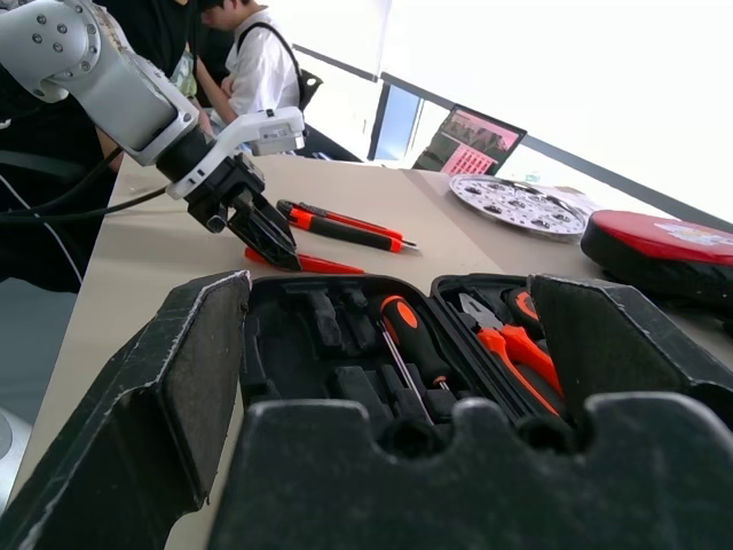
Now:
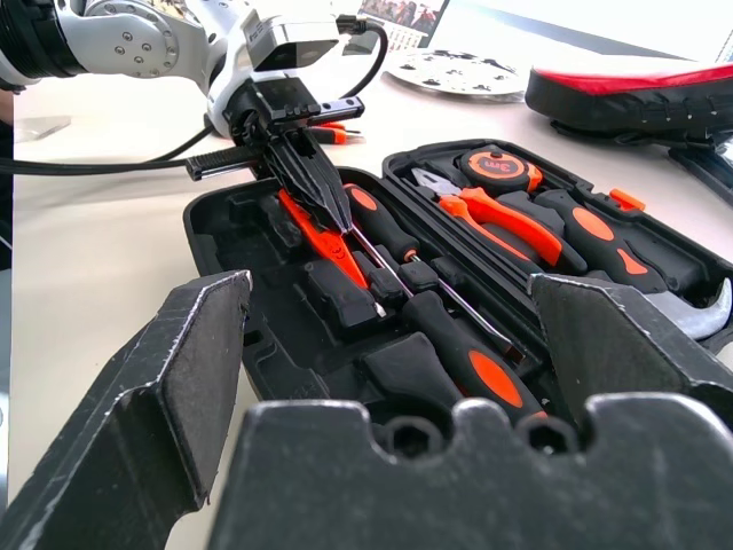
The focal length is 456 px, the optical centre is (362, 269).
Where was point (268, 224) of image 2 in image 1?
[313, 318]
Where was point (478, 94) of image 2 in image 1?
[535, 229]
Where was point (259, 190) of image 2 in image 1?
[312, 284]
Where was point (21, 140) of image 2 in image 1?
[118, 194]
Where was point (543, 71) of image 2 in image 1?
[601, 223]
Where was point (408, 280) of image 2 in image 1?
[431, 407]
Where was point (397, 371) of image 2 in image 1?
hidden
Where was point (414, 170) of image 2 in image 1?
[461, 295]
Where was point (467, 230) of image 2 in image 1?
[500, 368]
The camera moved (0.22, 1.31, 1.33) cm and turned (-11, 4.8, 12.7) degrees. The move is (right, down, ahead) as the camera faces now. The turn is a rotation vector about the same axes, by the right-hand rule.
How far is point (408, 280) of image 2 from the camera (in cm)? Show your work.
Same point in image 1: (431, 407)
Lens distortion: small
Corrected for the turn = (431, 407) rotated by (11, -4.8, -12.7) degrees = (409, 302)
Parallax in y = 302 - 280 = 22 px
Pixels from centre = 302 - 269 = 33 px
Depth = (focal length * move down - pixels from centre * move ahead) / parallax = (456 * 1.31 - 33 * 1.33) / 22 = (597.36 - 43.89) / 22 = 553.47 / 22 = 25.2 cm
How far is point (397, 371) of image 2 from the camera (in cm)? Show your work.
Same point in image 1: hidden, so can't triangulate
Depth ≈ 19.8 cm
